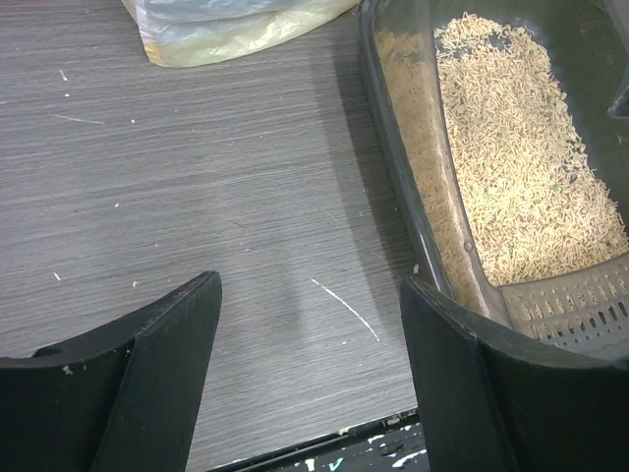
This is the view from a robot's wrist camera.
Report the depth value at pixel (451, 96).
37.1 cm
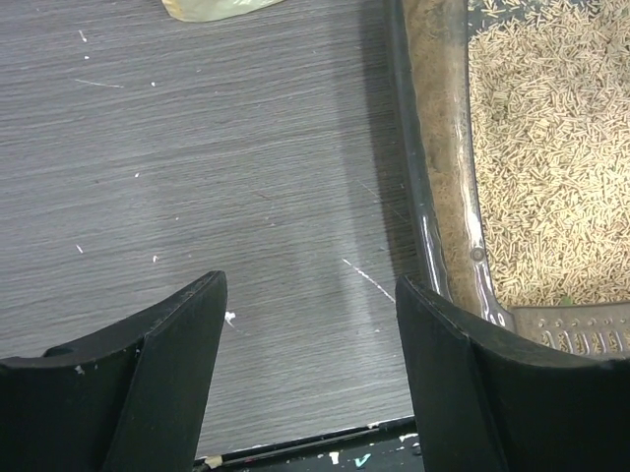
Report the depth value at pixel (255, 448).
28.0 cm
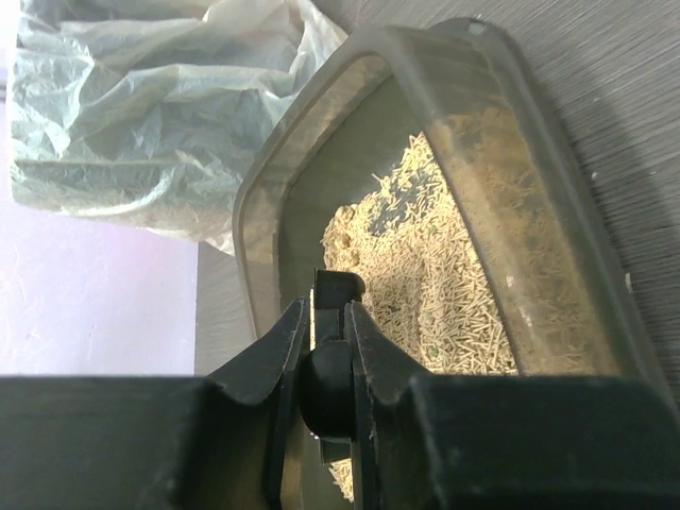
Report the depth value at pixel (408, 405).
4.0 cm
